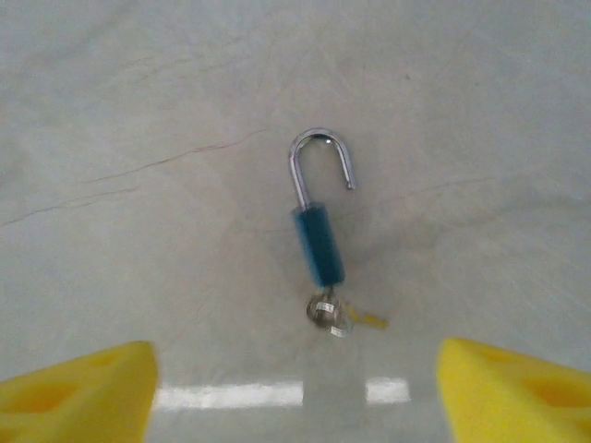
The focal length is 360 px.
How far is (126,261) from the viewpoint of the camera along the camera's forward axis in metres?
0.144

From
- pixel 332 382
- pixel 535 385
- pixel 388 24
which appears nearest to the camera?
pixel 535 385

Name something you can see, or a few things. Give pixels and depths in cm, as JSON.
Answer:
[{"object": "key", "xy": [328, 313], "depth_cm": 13.7}, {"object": "table", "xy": [139, 92], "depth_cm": 13.2}, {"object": "padlock", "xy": [319, 244], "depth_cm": 11.4}]

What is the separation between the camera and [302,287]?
0.137 metres

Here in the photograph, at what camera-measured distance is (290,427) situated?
0.148 meters

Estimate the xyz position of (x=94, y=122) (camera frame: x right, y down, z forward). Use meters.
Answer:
(-0.074, -0.038, 0.136)

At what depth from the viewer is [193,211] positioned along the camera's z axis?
137 mm

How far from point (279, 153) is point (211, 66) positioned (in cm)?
3.9

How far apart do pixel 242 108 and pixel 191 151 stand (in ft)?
0.081

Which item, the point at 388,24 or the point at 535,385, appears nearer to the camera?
the point at 535,385

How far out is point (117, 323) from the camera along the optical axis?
14.9 centimetres

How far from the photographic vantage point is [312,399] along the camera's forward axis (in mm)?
144

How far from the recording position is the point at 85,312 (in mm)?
150

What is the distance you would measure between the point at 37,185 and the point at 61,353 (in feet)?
0.235

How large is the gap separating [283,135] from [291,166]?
0.011 m

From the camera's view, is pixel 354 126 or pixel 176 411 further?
pixel 176 411

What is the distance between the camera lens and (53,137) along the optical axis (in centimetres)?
13.9

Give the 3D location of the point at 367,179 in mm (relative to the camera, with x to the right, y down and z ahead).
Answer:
(27, -15, 128)
